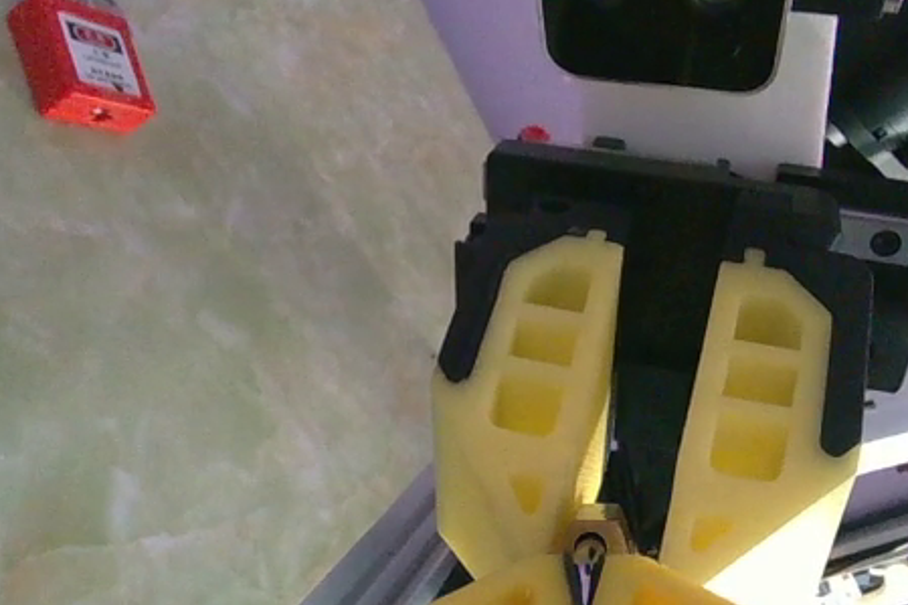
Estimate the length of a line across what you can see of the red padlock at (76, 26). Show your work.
Physical span ≈ 4.1 cm
Endpoints: (17, 47), (117, 13)
Span in the image = √((117 - 17)² + (47 - 13)²) = 106 px
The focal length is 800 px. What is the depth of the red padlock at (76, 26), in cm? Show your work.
Distance = focal length · physical span / span in the image = 800 · 4.1 / 106 = 30.9 cm
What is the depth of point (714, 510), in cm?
10.9
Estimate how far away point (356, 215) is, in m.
0.469
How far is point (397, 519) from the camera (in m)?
0.391
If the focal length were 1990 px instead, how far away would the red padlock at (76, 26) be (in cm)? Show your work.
Distance = focal length · physical span / span in the image = 1990 · 4.1 / 106 = 77.0 cm
